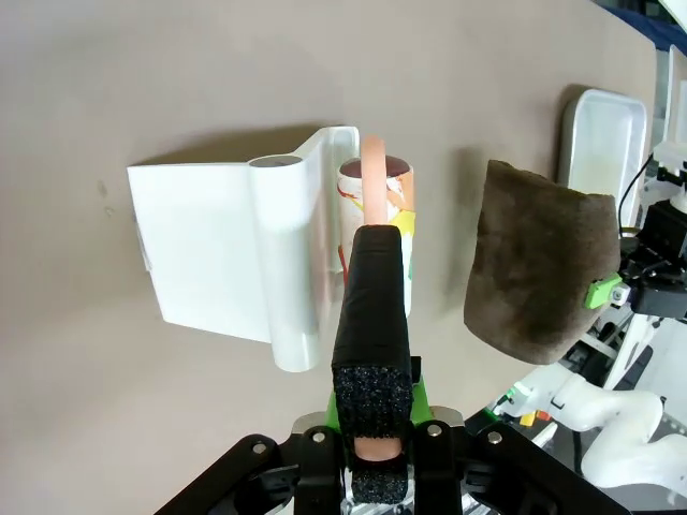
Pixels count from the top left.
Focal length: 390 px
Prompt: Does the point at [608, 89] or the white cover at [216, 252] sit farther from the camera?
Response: That would be the point at [608, 89].

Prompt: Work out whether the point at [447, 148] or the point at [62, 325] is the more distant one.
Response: The point at [447, 148].

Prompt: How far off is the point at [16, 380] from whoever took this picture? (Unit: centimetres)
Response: Maybe 19.1 cm.

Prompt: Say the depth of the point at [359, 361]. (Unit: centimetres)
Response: About 9.5 cm from the camera.

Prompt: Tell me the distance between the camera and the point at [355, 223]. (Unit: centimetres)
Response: I'd say 18.8 cm.

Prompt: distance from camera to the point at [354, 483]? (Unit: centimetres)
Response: 10.2 cm.

